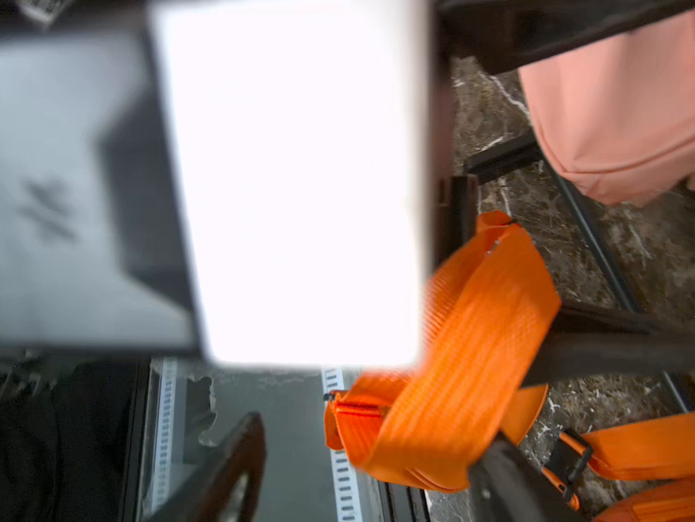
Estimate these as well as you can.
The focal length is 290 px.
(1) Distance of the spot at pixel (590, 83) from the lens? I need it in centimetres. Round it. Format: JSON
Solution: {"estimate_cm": 22}
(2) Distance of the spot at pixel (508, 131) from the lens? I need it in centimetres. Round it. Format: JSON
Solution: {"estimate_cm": 49}
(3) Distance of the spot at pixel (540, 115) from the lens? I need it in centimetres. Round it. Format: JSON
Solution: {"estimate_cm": 24}
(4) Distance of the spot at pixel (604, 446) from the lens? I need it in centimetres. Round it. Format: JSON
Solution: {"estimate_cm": 31}
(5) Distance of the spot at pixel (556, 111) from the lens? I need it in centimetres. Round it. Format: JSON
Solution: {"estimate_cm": 24}
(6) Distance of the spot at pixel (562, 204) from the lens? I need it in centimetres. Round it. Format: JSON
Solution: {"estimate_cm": 42}
